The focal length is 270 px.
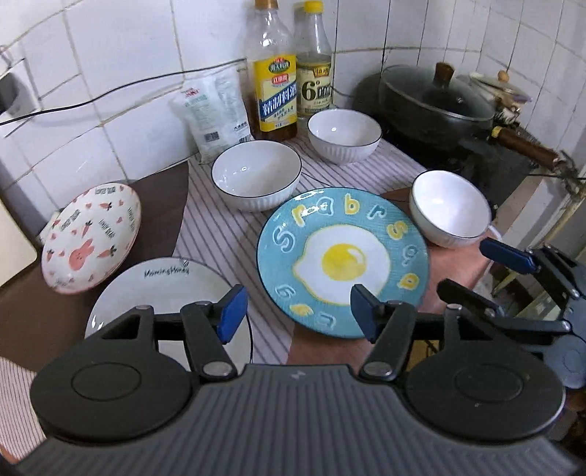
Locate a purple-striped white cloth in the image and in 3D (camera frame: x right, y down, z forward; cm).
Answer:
(219, 242), at (-9.7, 2.0, 34.4)

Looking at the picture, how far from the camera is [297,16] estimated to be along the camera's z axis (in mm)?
368

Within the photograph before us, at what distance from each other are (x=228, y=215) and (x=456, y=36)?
0.873m

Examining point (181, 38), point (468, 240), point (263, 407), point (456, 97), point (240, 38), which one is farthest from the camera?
point (456, 97)

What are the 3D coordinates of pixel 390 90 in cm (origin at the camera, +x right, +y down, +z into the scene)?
(17.6, -25.0, 43.2)

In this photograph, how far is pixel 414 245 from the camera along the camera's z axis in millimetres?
306

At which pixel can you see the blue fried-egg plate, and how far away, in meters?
(342,262), 0.316 meters

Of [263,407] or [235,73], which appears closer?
[263,407]

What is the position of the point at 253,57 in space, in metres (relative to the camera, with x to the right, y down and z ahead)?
(-0.064, -0.261, 0.358)

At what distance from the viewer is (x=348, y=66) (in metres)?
0.512

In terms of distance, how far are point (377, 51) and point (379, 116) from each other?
0.602 ft

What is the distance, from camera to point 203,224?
0.362m

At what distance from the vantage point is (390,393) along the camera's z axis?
0.165 ft

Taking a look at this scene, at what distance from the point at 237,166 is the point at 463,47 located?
88.7 centimetres

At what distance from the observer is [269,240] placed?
1.034ft

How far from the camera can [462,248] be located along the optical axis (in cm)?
32.8

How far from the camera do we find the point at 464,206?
0.335 m

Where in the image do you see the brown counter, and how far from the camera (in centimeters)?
(161, 205), 38.6 centimeters

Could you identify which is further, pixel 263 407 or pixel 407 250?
pixel 407 250

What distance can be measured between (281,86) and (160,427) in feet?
1.447
